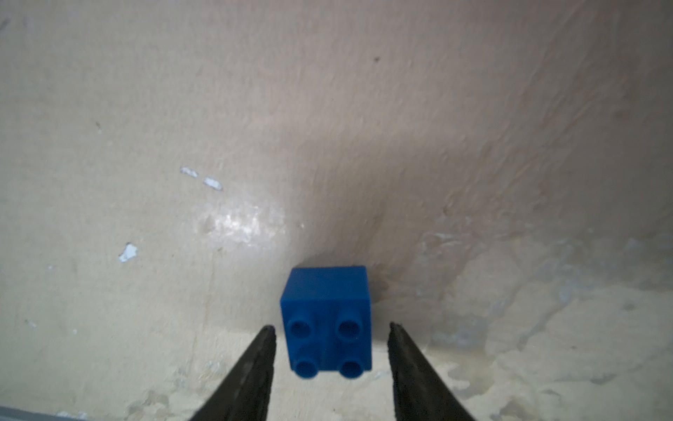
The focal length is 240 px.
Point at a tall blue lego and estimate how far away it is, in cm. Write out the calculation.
Location: (326, 301)
Opposite edges: (284, 324), (370, 321)
Size in pixels = √((370 − 284)² + (324 − 321)²) = 86 px
True size ≈ 3.0 cm
Distance from the camera = focal length × true size ÷ size in pixels = 240 × 3.0 ÷ 86 = 8.4 cm
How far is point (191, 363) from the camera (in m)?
0.123
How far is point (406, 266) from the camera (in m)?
0.097
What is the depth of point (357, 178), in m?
0.089
